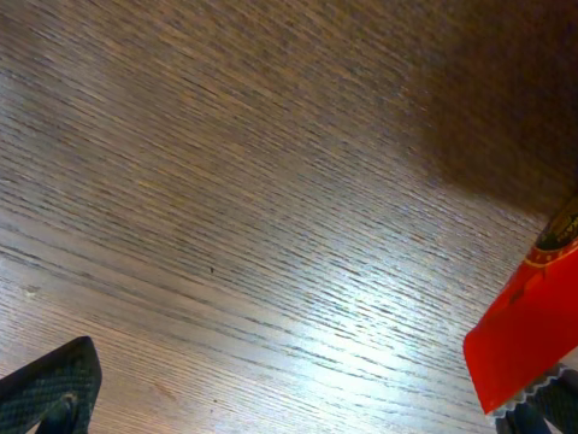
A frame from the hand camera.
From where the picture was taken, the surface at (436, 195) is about 12 cm away.
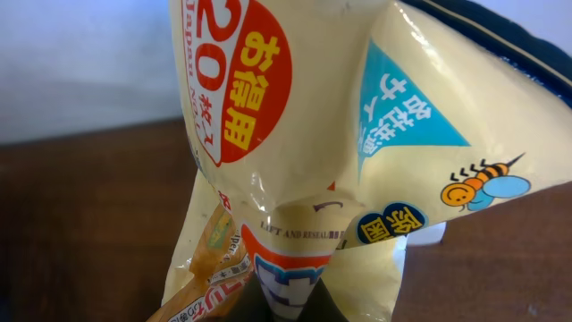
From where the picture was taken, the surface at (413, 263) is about 22 cm away.
